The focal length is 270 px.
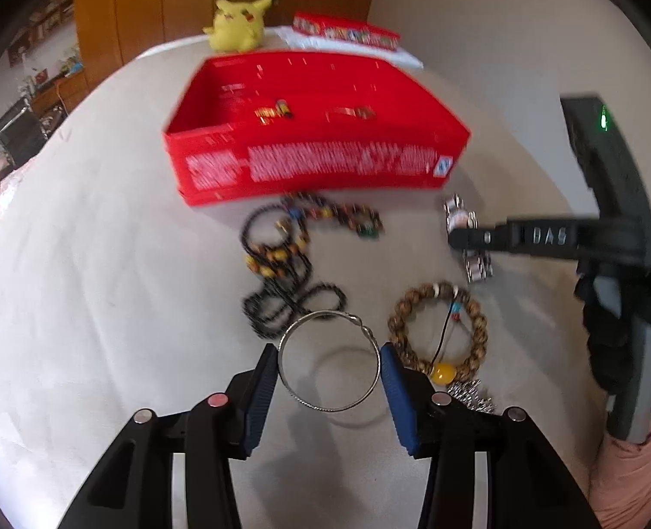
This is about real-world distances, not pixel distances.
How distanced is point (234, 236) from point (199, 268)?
34 mm

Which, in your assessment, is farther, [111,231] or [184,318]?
[111,231]

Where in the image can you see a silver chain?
[471,395]

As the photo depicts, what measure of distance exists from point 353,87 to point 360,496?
458 mm

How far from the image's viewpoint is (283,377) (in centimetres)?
12.8

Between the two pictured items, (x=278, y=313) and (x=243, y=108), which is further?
(x=243, y=108)

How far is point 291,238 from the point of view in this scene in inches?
7.27

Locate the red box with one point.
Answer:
(311, 130)

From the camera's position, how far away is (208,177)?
0.561ft

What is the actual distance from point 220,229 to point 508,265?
0.25 meters

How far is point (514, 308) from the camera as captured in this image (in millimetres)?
182

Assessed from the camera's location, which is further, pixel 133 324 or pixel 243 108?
pixel 243 108

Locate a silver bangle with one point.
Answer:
(329, 361)

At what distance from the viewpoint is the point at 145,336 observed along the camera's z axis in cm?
13.4

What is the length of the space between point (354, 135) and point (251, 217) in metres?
0.10

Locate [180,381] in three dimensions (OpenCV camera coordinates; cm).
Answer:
(-8.4, 6.6, 12.5)

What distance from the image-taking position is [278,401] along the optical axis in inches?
5.09

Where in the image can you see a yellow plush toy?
[239, 24]

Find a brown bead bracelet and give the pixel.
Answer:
(440, 327)

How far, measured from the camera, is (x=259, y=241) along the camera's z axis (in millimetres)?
183

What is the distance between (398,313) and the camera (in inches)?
6.35

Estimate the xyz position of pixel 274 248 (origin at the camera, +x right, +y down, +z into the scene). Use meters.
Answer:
(-0.034, -0.011, 0.176)
